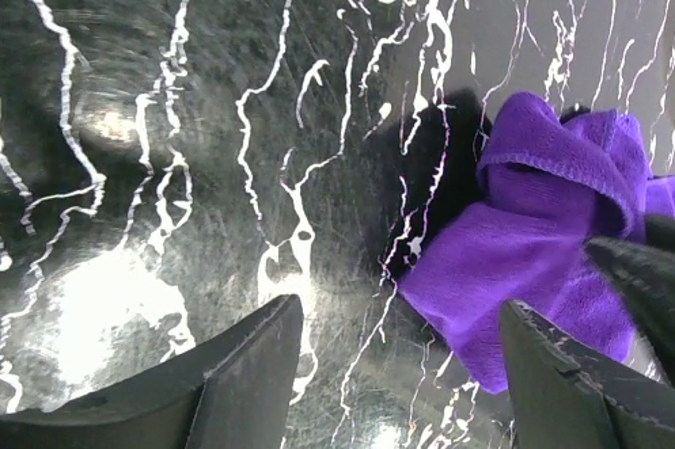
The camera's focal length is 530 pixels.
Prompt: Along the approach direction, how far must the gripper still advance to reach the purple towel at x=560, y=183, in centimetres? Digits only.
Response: 9.4

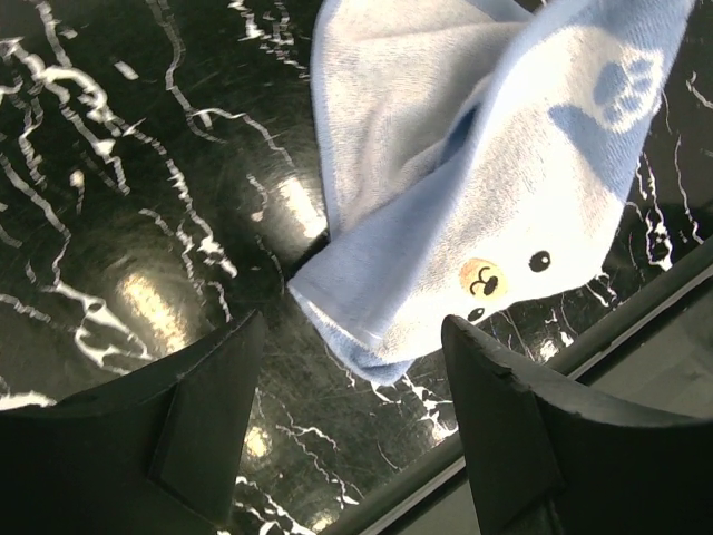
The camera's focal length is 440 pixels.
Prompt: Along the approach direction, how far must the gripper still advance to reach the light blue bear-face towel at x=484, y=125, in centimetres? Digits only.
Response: 12.1

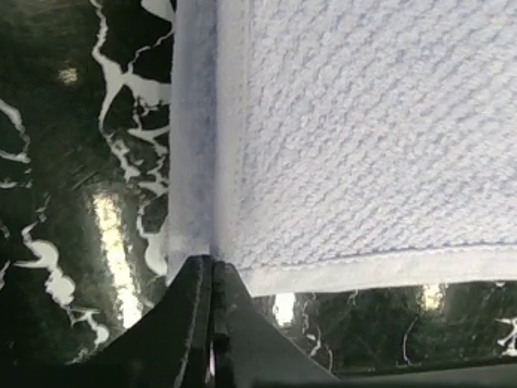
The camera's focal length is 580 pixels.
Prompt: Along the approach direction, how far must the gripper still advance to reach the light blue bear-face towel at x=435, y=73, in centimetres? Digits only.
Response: 2.7

